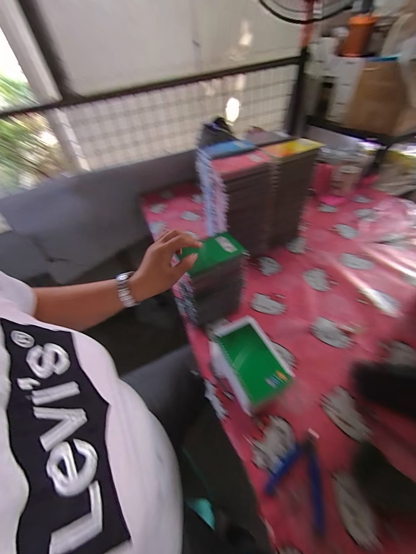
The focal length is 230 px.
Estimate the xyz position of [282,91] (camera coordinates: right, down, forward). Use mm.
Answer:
(359, -893, 1093)

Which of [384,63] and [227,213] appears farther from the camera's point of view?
[384,63]

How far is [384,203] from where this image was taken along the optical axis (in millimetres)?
836

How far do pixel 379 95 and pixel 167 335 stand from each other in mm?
1378

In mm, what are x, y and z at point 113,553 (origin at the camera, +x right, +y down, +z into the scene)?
(-70, 205, 169)

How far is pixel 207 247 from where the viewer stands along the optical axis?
0.487m

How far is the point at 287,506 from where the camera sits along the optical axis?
1.119 ft

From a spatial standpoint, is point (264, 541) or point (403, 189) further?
point (403, 189)

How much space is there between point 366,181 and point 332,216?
298mm

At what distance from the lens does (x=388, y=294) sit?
1.883 feet

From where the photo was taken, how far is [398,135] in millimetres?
883

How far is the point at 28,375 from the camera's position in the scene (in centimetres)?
20.4

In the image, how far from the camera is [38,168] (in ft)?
2.976

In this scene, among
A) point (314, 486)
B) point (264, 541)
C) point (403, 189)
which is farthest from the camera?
point (403, 189)

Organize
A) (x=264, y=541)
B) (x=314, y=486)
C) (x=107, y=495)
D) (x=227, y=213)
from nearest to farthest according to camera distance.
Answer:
(x=107, y=495) → (x=314, y=486) → (x=227, y=213) → (x=264, y=541)

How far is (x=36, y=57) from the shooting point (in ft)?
4.821

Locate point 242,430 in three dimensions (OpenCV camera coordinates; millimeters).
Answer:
(64, 280, 417)

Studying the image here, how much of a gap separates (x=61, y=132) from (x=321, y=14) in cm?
93.7

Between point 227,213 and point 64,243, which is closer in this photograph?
point 227,213

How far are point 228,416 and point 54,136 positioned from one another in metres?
1.121

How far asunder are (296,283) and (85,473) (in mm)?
590

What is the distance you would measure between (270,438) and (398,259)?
0.612 meters

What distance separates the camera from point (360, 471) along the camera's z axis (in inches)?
14.05
